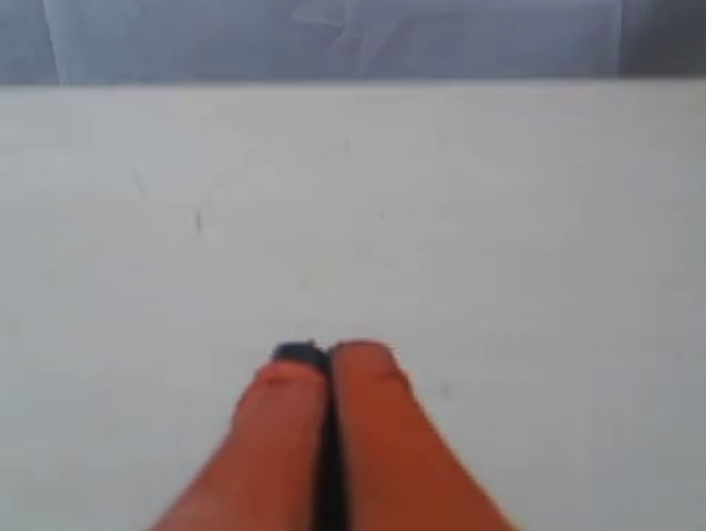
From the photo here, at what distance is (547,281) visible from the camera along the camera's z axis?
49.2 cm

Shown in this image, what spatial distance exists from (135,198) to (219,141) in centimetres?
8.2

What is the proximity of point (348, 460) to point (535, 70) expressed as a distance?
2.384 feet

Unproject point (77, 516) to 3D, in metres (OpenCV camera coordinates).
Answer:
(-0.103, 0.093, 0.378)

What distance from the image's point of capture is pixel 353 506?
90mm

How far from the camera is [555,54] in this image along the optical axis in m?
0.775

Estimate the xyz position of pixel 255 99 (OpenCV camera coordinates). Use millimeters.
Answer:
(-68, -115, 670)

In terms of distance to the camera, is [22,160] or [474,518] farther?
[22,160]

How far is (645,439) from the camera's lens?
15.95 inches

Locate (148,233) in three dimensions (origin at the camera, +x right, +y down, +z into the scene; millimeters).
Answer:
(-112, -17, 533)

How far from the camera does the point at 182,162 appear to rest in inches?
23.56

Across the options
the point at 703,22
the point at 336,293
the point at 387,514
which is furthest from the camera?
the point at 703,22

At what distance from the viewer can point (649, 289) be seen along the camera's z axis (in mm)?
486

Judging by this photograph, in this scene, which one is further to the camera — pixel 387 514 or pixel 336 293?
pixel 336 293

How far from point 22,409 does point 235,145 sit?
0.804 ft

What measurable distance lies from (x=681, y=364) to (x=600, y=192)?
14.6 cm

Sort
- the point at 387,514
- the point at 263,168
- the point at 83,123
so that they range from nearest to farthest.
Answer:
the point at 387,514
the point at 263,168
the point at 83,123

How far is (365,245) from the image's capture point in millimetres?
521

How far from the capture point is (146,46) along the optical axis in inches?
31.45

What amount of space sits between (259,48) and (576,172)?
324 millimetres

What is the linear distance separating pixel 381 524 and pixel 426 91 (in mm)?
614

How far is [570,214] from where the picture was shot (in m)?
0.542

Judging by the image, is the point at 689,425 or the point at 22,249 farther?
the point at 22,249
